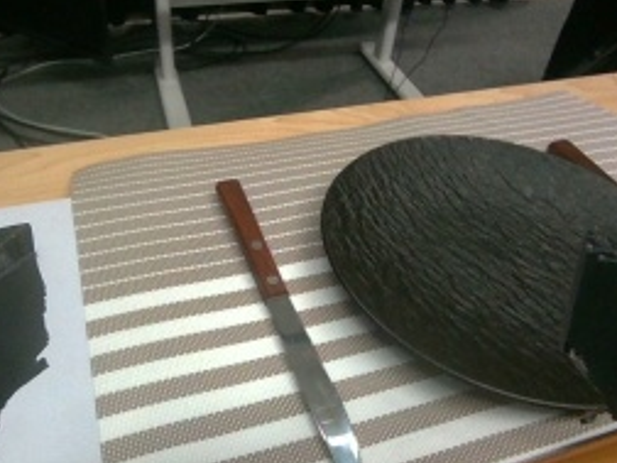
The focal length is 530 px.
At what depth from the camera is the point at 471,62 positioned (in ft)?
6.541

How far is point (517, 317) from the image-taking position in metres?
0.291

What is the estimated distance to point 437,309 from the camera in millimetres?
285

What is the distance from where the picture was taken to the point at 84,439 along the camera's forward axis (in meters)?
0.223

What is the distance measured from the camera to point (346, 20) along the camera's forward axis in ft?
7.223

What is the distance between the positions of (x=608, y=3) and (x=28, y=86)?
5.451ft

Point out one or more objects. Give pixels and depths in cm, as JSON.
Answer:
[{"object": "plate", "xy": [468, 253], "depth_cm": 32.2}, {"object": "knife", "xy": [285, 312], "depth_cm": 28.0}]

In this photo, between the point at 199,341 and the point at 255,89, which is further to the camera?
the point at 255,89

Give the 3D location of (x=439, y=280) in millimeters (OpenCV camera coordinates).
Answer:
(71, 27, 303)

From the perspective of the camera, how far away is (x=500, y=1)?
242.9 cm

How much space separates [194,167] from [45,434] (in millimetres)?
209

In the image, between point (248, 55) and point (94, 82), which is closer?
point (94, 82)

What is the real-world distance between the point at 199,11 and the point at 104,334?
2.003 m

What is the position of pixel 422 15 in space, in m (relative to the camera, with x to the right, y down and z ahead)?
(0.472, -0.908, 2.288)

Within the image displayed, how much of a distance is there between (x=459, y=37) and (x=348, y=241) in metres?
2.071

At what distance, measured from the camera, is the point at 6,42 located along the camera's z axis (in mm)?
1860

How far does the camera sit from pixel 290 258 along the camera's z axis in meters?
0.317

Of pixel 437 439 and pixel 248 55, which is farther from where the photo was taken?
pixel 248 55
